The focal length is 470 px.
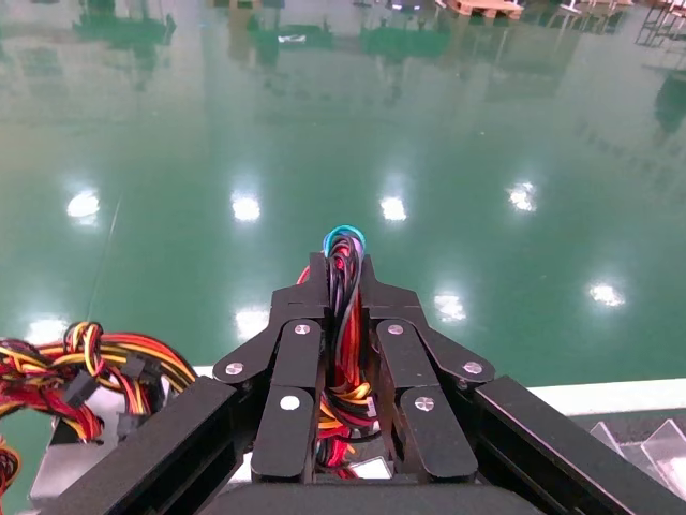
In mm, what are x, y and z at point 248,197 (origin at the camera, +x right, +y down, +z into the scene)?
(-428, -267, 2080)

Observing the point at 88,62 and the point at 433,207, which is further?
the point at 88,62

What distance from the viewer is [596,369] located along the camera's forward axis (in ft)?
5.311

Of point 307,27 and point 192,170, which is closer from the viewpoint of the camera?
point 192,170

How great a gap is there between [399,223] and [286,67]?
1847 millimetres

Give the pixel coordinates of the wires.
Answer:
[343, 321]

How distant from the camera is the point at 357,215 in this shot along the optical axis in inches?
82.37

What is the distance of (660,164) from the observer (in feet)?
9.327

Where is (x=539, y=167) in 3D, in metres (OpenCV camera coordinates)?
(1.074, -0.491, 2.643)

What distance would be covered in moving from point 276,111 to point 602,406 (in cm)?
261.8

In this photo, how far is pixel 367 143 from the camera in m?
2.608

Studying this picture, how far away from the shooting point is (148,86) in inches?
110.42

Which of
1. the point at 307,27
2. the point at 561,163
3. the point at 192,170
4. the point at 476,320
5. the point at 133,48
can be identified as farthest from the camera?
the point at 307,27

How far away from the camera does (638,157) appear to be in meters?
2.868

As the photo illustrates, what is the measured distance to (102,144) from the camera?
224.8cm

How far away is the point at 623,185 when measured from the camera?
8.524ft

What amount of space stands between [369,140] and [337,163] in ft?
1.112

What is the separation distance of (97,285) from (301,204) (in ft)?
3.017
